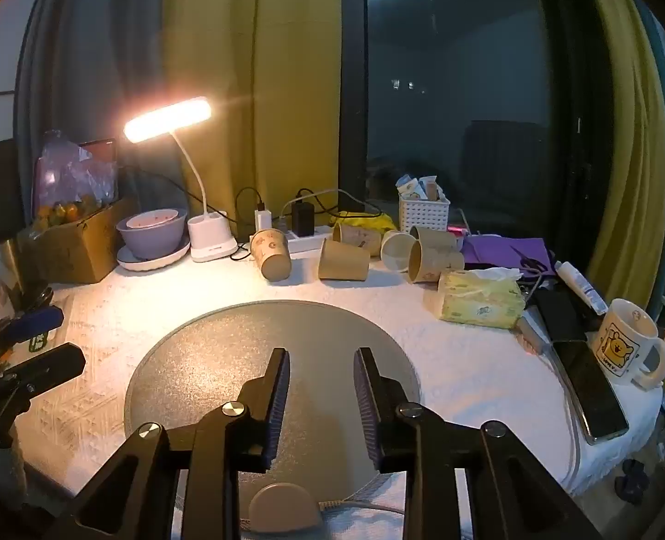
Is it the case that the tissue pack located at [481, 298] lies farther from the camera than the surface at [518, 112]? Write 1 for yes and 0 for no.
0
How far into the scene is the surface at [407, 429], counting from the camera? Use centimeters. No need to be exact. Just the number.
7
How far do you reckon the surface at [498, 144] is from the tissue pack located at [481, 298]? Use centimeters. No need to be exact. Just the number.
65
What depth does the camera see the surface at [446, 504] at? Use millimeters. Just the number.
41
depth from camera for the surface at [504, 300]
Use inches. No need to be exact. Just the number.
13
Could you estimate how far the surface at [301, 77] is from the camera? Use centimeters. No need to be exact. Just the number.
47
